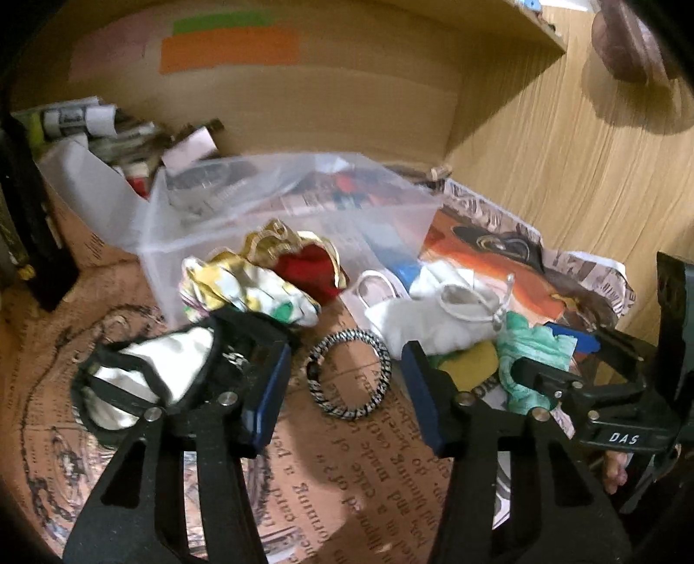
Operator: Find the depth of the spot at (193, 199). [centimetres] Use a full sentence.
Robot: The spot at (193, 199) has a depth from the camera of 26.6 centimeters.
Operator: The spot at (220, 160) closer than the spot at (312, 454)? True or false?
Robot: false
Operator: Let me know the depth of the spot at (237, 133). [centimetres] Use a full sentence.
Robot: By my estimate, the spot at (237, 133) is 34.0 centimeters from the camera.
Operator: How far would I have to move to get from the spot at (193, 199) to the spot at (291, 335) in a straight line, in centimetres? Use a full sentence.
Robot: The 3D distance between the spot at (193, 199) and the spot at (291, 335) comes to 22.7 centimeters.
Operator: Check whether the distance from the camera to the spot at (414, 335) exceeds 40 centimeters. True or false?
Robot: false
